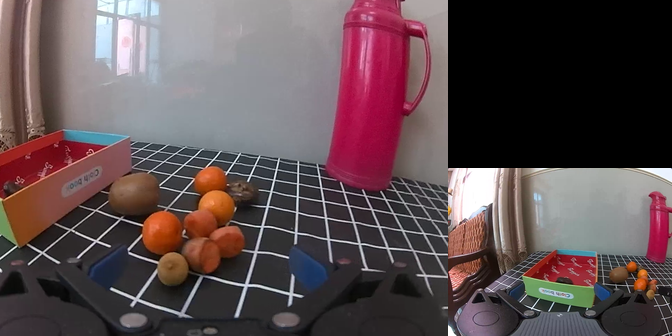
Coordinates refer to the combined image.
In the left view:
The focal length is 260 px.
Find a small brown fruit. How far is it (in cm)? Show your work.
Position in the image: (172, 268)
Opposite edges: (156, 269), (189, 269)
Size in the image = 189 - 156 = 33 px
Physical size ≈ 2.7 cm
Depth = focal length · physical size / size in the image = 260 · 2.7 / 33 = 21.3 cm
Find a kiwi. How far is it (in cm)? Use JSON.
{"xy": [134, 193], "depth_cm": 28.0}
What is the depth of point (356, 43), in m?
0.34
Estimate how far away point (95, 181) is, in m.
0.33
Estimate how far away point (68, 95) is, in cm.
64.6
